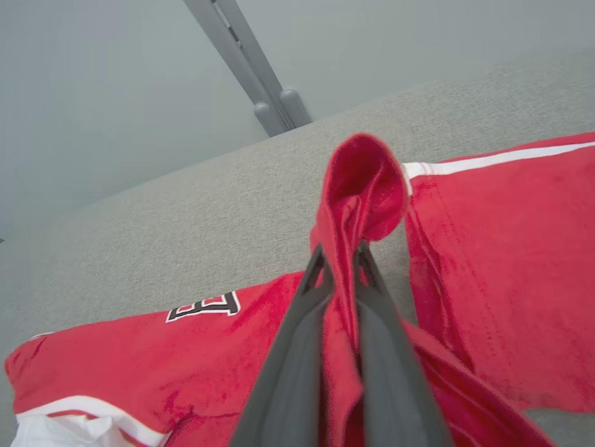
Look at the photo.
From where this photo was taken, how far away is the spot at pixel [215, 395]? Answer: 200 mm
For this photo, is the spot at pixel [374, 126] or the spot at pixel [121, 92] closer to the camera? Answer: the spot at pixel [374, 126]
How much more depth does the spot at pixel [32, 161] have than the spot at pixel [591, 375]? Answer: 661 mm
